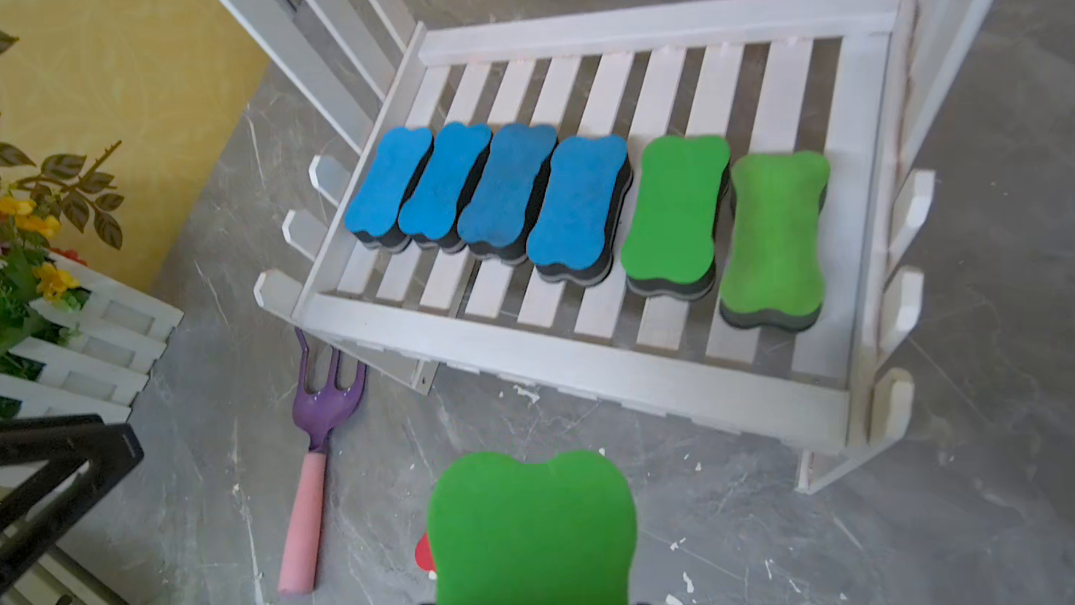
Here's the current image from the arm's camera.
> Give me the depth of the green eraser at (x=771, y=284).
Roughly 19.4 centimeters.
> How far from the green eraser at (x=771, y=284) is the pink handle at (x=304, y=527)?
Roughly 37.1 centimeters.
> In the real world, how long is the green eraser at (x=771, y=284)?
Roughly 7.0 centimeters.
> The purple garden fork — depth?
Roughly 43.8 centimeters.
